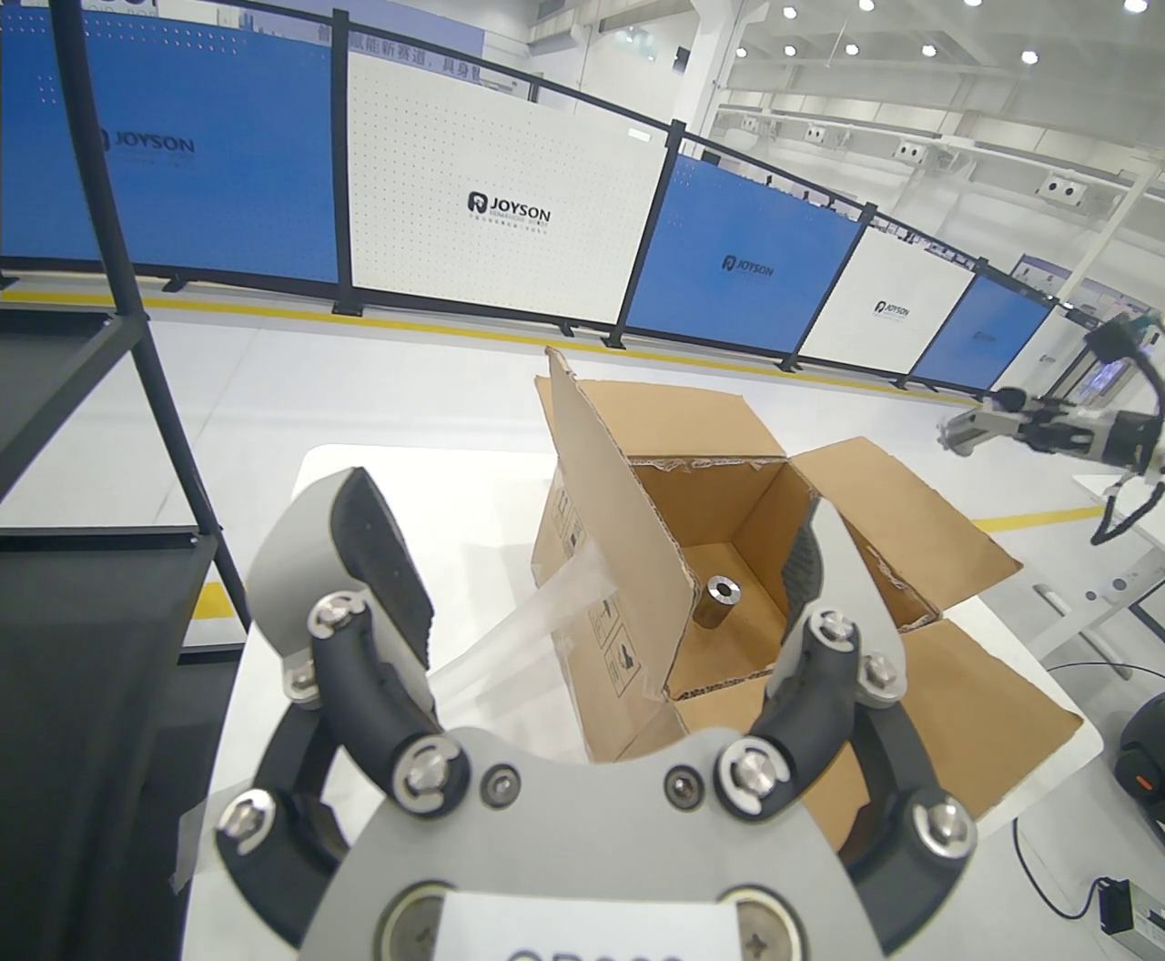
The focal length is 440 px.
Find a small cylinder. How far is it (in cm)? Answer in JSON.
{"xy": [722, 591], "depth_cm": 48.9}
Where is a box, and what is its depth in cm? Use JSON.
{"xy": [681, 485], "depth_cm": 49.0}
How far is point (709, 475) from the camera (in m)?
0.497
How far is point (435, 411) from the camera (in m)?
1.717
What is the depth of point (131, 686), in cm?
47.2
